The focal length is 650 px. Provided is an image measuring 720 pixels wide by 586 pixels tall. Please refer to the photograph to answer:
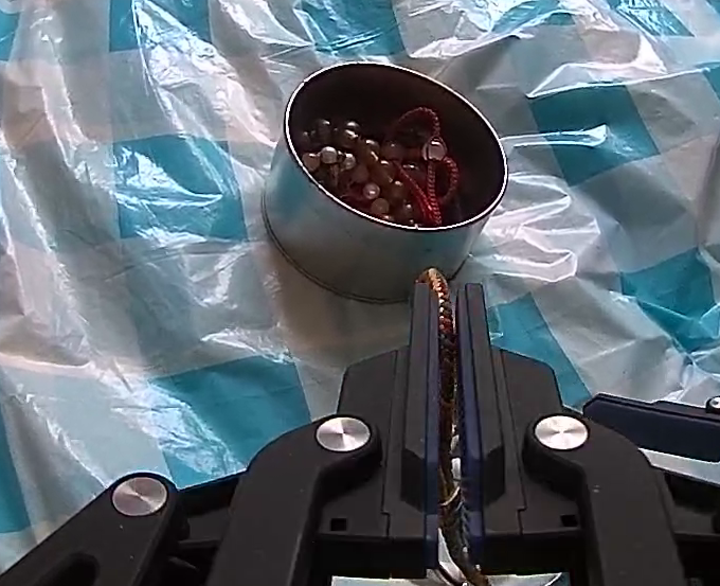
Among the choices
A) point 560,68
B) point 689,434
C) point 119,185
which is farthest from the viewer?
point 560,68

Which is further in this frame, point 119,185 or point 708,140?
point 708,140

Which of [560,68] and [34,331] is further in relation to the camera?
[560,68]

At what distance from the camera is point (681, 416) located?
0.654 feet

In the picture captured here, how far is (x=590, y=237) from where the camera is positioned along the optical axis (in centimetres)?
30.2

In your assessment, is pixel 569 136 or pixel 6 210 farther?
pixel 569 136

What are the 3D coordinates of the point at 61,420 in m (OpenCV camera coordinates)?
(-0.098, 0.046, 0.198)

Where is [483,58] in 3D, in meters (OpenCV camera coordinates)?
(0.069, -0.130, 0.345)

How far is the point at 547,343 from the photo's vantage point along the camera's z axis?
0.271 m

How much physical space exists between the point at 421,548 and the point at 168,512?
0.030 m

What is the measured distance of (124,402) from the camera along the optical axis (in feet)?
0.714

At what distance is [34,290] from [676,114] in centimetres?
32.6

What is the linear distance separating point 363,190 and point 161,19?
0.145 m

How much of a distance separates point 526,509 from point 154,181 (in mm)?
231

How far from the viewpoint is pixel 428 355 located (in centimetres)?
10.3

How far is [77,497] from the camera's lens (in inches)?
7.09

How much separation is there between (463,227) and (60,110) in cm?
18.8

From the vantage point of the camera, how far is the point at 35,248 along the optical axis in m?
0.235

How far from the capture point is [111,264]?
0.796ft

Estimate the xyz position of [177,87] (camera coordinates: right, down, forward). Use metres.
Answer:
(-0.090, -0.095, 0.296)

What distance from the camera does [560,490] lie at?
0.077 metres

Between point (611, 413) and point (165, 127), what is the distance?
0.221m

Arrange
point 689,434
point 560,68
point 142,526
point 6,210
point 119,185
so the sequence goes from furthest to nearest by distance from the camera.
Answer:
1. point 560,68
2. point 119,185
3. point 6,210
4. point 689,434
5. point 142,526
